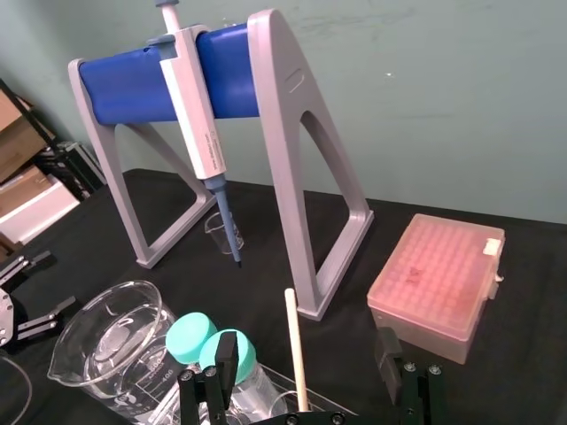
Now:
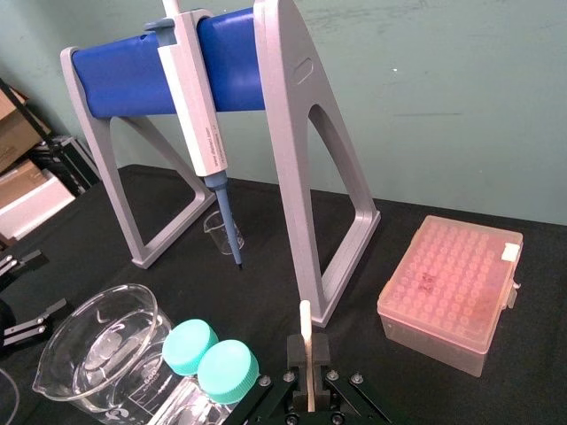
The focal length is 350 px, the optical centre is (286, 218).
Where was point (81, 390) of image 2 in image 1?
[92, 378]
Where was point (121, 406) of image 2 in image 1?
[129, 393]
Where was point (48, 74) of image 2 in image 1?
[52, 82]
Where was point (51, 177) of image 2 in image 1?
[56, 182]
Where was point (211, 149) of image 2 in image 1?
[210, 153]
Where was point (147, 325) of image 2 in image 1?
[153, 319]
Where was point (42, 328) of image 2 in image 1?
[53, 324]
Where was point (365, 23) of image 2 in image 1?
[359, 30]
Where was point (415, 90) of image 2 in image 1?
[408, 94]
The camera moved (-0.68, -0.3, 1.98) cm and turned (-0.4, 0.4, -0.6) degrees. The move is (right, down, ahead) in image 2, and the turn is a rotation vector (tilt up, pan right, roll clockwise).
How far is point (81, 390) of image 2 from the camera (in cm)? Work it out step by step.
In image 1: (92, 378)
Lens distortion: small
Corrected for the turn = (92, 378) rotated by (0.4, -0.4, 0.6) degrees = (88, 374)
Disparity in y = 374 - 390 = -16 px
Pixels from centre = 374 - 218 = 156 px
Depth = (focal length * move down - pixels from centre * move ahead) / disparity = (350 * (-0.3) - 156 * 1.98) / (-16) = (-105 - 308.88) / (-16) = -413.88 / (-16) = 25.9 cm
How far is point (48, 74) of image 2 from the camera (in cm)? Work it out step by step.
In image 1: (52, 82)
Lens distortion: small
Corrected for the turn = (52, 82) rotated by (0.4, -0.4, 0.6) degrees = (49, 76)
Disparity in y = 76 - 74 = 2 px, too small to triangulate
Estimated depth ≈ 132.6 cm
